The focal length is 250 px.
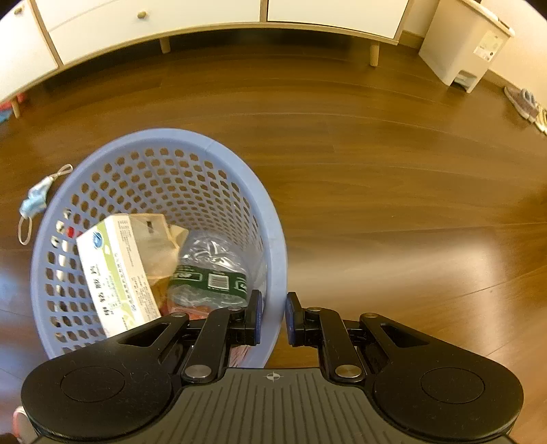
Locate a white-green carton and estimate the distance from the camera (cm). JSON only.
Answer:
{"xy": [116, 270], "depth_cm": 19.9}

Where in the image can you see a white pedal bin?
(465, 44)

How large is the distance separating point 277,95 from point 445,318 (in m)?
0.590

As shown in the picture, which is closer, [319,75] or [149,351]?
[149,351]

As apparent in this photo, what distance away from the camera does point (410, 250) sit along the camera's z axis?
0.413 meters

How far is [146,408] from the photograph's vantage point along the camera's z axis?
42 mm

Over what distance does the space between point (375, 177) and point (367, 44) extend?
654 mm

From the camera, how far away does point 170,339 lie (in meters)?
0.070

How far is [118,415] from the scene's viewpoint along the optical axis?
0.123 feet

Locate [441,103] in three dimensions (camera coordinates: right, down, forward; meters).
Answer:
(0.538, -0.426, 0.597)

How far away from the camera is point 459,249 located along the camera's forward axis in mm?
422

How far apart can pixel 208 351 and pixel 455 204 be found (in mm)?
589

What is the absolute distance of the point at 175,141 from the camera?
0.172m

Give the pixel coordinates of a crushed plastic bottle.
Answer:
(212, 273)

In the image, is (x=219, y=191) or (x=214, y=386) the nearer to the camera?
(x=214, y=386)

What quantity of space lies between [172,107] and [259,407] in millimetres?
613

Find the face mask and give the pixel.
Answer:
(34, 202)

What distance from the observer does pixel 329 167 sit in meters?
0.462

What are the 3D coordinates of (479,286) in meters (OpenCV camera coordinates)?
(0.431, 0.099, 0.395)

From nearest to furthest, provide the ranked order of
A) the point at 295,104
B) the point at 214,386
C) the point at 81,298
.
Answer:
1. the point at 214,386
2. the point at 81,298
3. the point at 295,104

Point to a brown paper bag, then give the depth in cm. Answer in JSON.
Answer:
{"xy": [157, 239], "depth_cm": 23.2}

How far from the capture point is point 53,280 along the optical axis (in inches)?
6.47

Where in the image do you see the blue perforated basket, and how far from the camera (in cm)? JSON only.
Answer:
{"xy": [274, 239], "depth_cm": 14.9}
